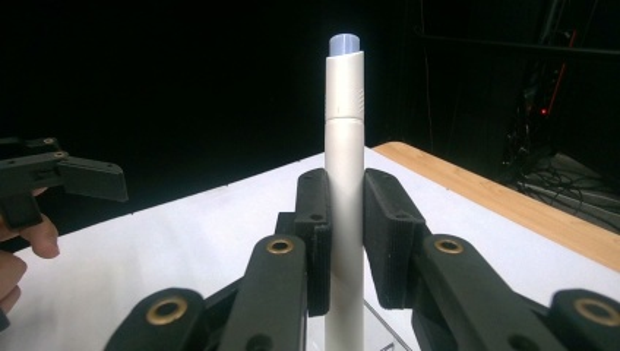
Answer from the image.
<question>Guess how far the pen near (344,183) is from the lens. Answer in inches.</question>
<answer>Approx. 3.8 in</answer>
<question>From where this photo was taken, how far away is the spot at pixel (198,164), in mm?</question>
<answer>Approx. 814 mm</answer>
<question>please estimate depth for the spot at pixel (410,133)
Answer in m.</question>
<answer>Approx. 1.502 m</answer>
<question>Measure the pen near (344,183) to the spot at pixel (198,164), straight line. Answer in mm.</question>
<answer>Approx. 776 mm</answer>
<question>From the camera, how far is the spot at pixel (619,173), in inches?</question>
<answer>Approx. 59.1 in</answer>
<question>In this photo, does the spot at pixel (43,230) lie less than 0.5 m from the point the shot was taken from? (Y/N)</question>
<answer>Y</answer>
